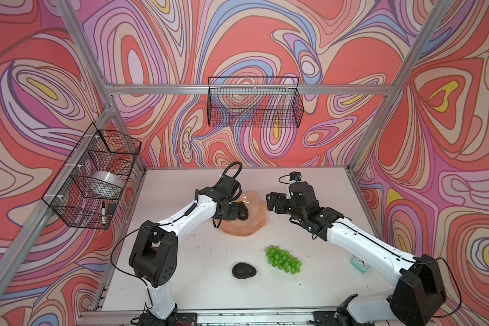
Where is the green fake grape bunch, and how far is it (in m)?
(281, 259), 0.852 m
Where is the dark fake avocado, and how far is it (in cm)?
(241, 270), 82.1 cm
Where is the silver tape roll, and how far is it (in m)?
(107, 177), 0.754 m
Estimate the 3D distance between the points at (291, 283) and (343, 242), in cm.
38.7
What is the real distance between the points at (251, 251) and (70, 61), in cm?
96.3
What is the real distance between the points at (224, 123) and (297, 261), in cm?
71.0
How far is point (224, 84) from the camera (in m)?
0.93
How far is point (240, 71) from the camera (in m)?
0.90
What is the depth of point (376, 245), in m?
0.49
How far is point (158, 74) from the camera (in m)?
0.89
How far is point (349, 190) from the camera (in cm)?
115.1
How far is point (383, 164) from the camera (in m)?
1.02
